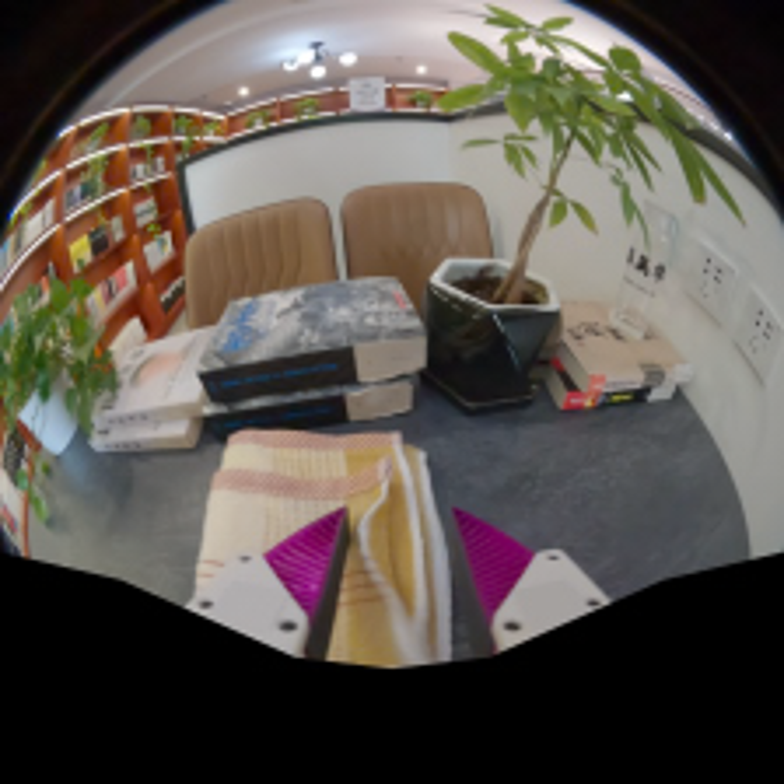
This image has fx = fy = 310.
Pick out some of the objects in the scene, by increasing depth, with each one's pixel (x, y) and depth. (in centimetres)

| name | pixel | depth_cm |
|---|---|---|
| black plant pot | [481, 355] | 25.5 |
| thick gray book | [365, 330] | 25.9 |
| thick gray book | [330, 404] | 27.8 |
| white book | [159, 379] | 28.6 |
| brown leather chair | [250, 253] | 64.2 |
| brown leather chair | [407, 232] | 75.5 |

